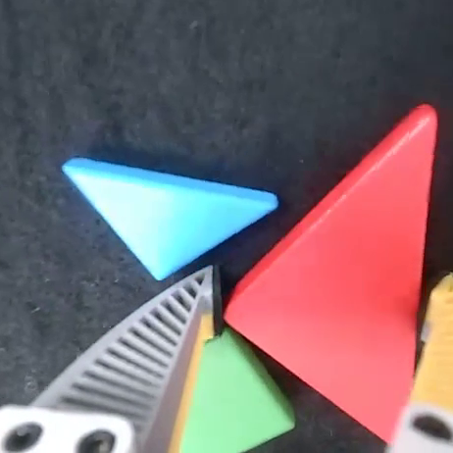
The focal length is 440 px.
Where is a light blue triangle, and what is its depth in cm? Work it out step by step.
Location: (170, 214)
Edge pixels: (153, 277), (172, 174)
Span in the image = √((172 − 153)² + (277 − 174)²) = 105 px
Actual span ≈ 2.4 cm
Distance from the camera = focal length × actual span / span in the image = 440 × 2.4 / 105 = 10.1 cm
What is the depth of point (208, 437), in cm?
12.1
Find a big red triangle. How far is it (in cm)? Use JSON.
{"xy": [349, 266], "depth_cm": 10.5}
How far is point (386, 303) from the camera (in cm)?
10.9
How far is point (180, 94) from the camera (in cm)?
9.4
